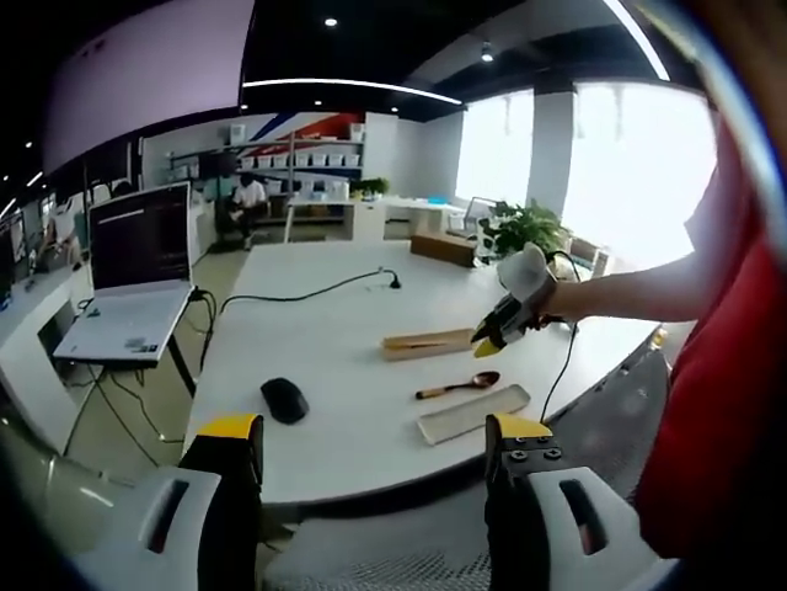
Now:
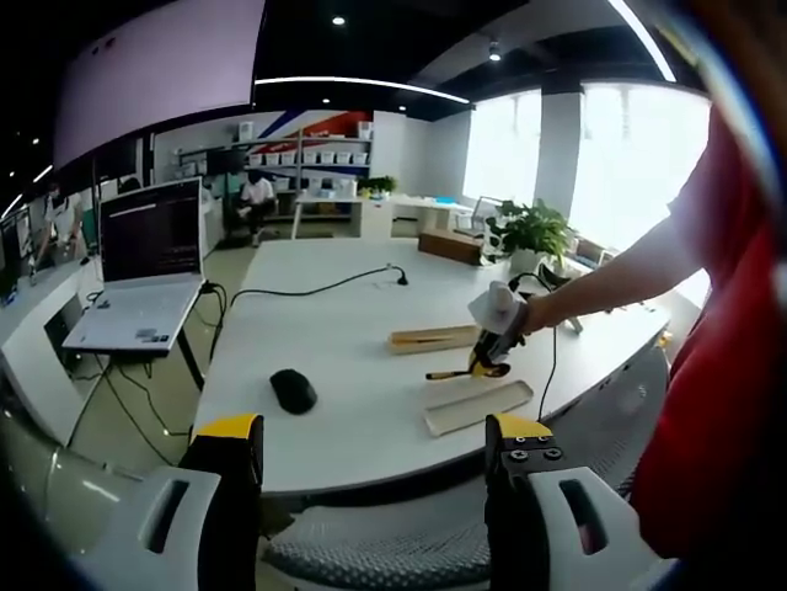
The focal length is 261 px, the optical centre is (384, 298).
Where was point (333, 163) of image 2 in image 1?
[325, 165]
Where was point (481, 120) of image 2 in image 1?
[473, 120]
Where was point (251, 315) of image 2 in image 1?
[242, 322]
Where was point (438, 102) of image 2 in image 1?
[430, 103]
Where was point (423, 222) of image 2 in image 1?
[416, 223]
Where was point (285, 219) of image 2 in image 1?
[278, 222]
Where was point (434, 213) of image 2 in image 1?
[427, 214]
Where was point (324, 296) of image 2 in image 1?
[315, 301]
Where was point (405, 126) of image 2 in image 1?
[397, 127]
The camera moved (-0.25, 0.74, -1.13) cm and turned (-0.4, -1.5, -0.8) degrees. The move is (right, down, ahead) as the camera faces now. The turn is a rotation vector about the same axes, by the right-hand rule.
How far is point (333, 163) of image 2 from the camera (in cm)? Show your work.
Match in image 1: (325, 165)
Lens distortion: too large to triangulate
Depth by eye ≈ 494.7 cm
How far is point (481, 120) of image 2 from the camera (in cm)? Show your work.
Match in image 1: (473, 120)
Lens distortion: too large to triangulate
Depth by eye ≈ 363.3 cm
